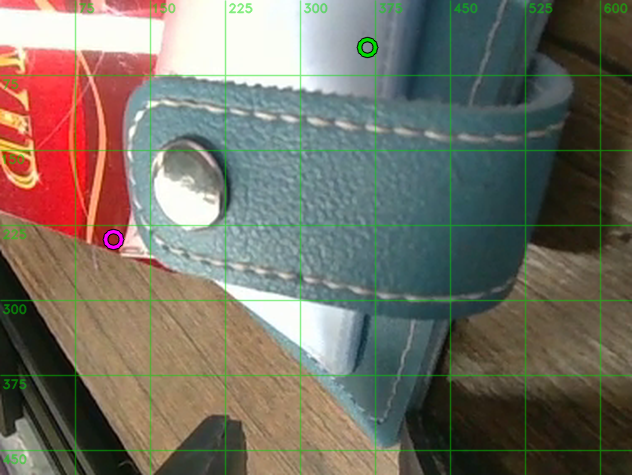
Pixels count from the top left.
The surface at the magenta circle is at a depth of 11.5 centimeters.
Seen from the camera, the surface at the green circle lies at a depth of 6.9 centimeters.
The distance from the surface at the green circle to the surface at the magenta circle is 6.5 centimeters.
